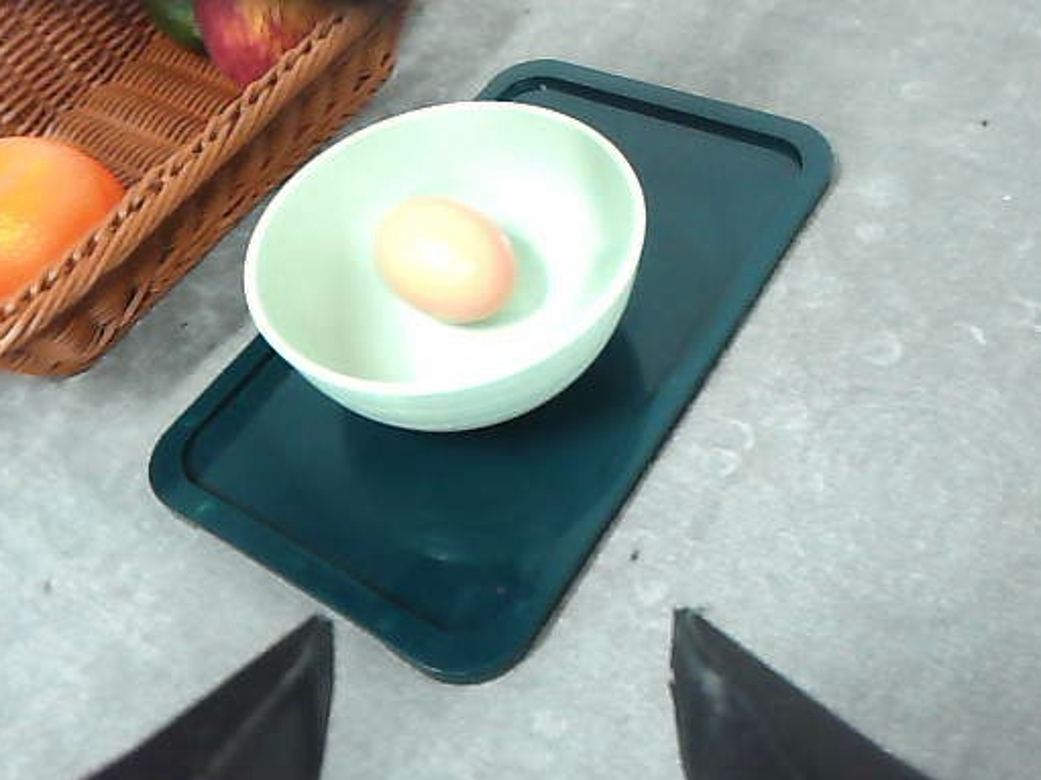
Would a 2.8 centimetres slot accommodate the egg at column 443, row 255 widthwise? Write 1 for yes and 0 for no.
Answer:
0
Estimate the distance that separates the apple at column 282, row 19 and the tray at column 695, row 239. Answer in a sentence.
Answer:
In the real scene, the apple at column 282, row 19 and the tray at column 695, row 239 are separated by 19.8 centimetres, point to point.
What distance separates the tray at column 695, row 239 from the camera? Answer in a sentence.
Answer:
The depth at the tray at column 695, row 239 is 36.4 centimetres.
